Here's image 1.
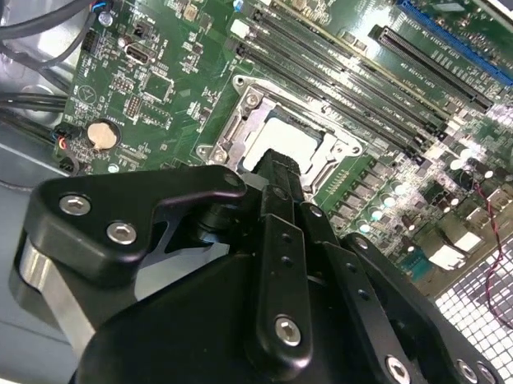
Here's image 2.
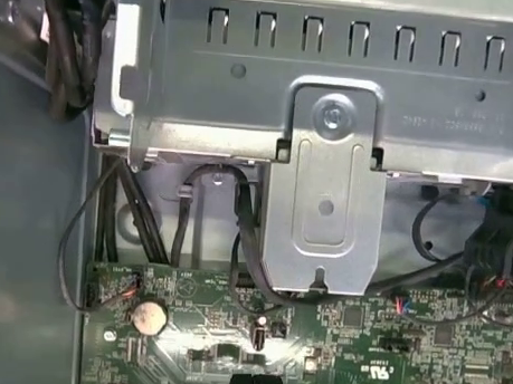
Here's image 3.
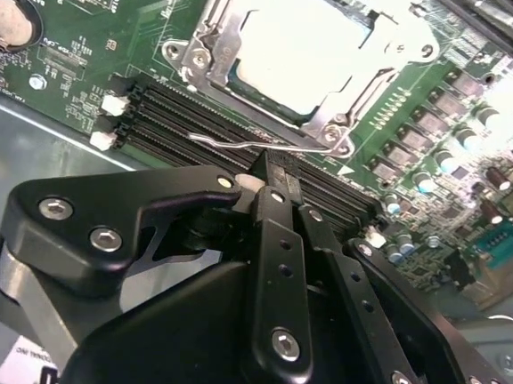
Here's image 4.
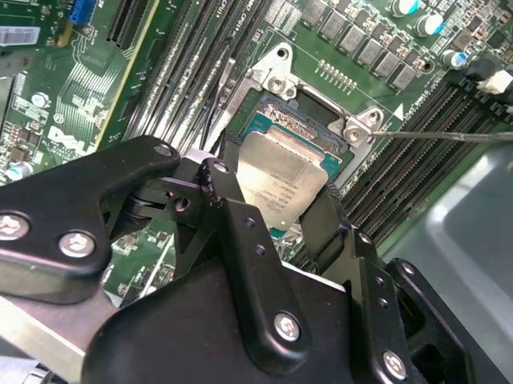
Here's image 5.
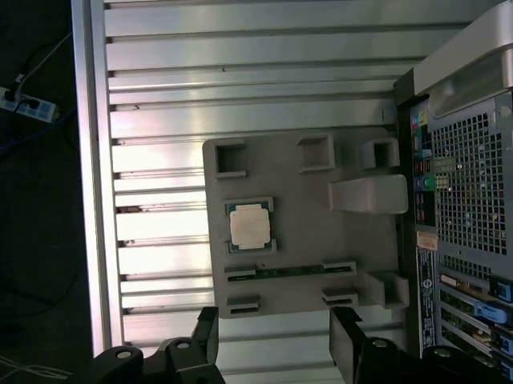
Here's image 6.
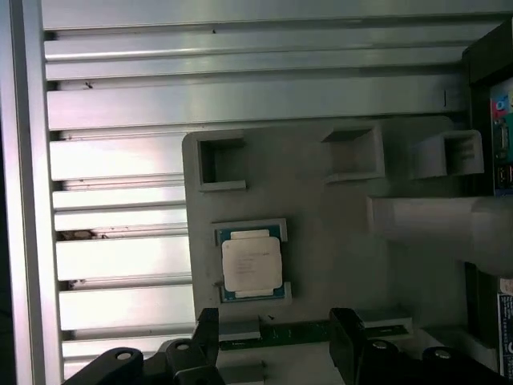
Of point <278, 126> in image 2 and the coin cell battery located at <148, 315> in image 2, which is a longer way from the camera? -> The coin cell battery located at <148, 315> in image 2
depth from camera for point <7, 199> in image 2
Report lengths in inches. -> 6.2 in
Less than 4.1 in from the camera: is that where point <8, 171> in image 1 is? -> No
